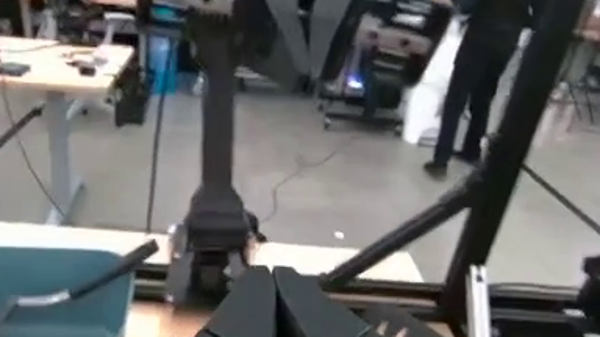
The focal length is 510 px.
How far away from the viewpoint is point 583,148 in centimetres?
444.0

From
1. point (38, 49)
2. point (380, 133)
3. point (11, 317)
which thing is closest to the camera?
point (11, 317)

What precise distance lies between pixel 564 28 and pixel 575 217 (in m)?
3.029

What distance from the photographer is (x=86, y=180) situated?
2765 mm

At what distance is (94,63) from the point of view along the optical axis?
6.724 feet

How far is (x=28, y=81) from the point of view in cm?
178.2

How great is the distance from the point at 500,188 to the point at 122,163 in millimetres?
2703

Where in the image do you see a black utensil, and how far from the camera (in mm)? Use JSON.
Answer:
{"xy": [60, 295], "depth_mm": 549}

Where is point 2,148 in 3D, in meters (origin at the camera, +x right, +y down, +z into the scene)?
(-1.851, -0.130, 2.929)

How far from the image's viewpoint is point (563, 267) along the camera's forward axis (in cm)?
272.5

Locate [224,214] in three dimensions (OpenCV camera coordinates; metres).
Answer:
(-0.104, 0.062, 0.675)

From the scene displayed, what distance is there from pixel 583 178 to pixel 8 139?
3939 millimetres

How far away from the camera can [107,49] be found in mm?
2283

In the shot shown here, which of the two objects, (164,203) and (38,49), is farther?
(164,203)

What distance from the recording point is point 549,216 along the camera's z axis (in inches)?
127.98

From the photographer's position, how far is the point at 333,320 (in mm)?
77

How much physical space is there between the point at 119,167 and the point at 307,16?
2905 mm
